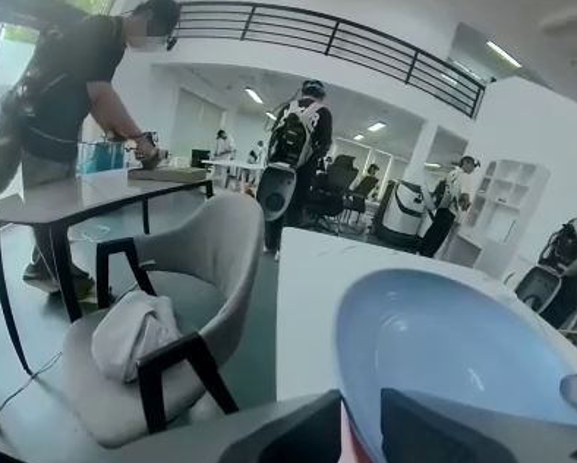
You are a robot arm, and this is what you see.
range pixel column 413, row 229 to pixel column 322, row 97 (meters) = 2.6
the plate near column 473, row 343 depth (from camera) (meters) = 0.1
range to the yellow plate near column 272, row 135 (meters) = No yellow plate visible.
